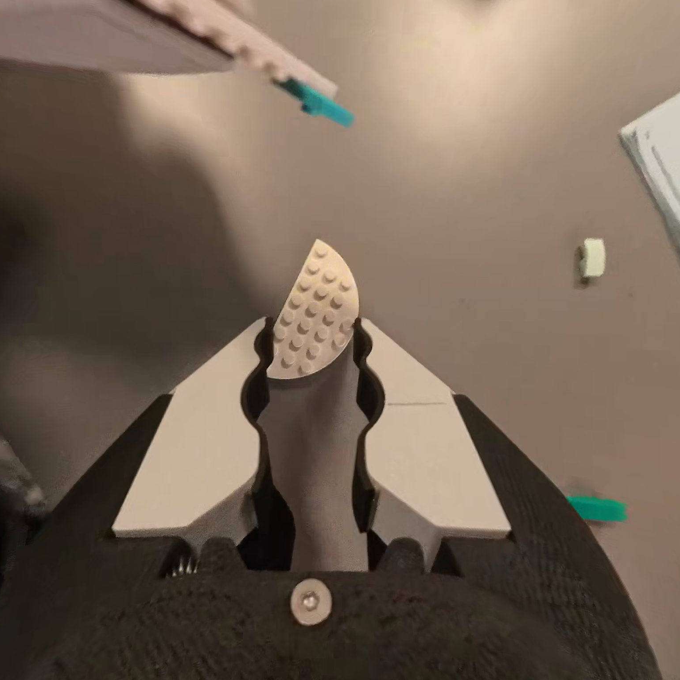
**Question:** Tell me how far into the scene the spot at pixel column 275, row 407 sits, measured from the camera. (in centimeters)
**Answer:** 15.4

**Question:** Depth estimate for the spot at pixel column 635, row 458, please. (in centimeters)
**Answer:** 18.8

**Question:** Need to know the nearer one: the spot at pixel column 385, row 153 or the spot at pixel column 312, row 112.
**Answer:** spot at pixel column 312, row 112

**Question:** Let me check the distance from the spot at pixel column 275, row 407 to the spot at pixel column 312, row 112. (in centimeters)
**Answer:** 10.9

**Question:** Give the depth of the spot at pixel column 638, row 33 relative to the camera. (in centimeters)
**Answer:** 19.6

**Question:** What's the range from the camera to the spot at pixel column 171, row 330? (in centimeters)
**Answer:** 14.6

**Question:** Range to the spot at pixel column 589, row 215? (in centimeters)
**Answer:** 18.7

